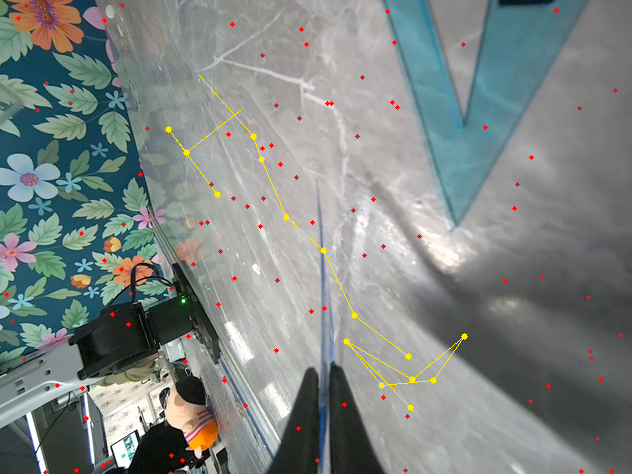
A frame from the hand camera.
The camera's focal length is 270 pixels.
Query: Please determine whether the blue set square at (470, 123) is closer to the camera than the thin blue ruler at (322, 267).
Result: Yes
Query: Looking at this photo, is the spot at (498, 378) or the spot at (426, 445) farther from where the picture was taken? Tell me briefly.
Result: It's the spot at (426, 445).
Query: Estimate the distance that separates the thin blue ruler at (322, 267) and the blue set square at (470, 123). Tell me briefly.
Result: The distance is about 91 mm.
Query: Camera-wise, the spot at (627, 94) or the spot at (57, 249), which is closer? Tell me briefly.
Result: The spot at (627, 94) is the nearer one.
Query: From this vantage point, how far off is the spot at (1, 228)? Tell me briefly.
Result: Maybe 518 mm.
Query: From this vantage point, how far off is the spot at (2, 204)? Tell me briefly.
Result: Roughly 503 mm.
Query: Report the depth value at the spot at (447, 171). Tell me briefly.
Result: Estimated at 78 mm.
